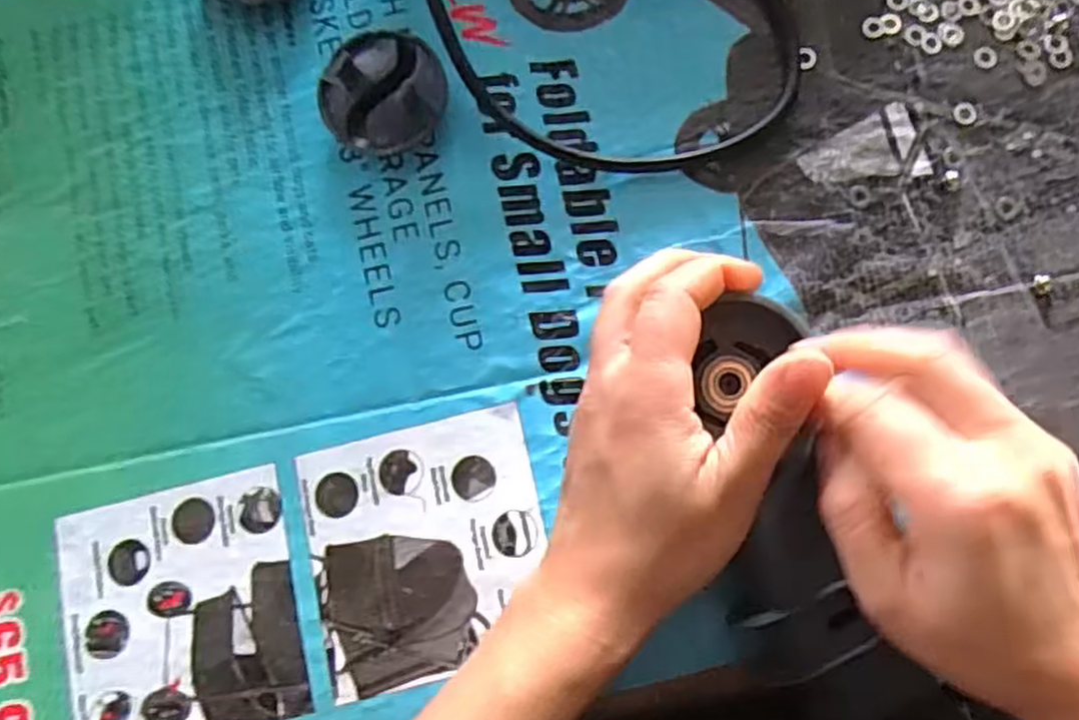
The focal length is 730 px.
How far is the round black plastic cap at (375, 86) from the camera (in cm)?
32.9
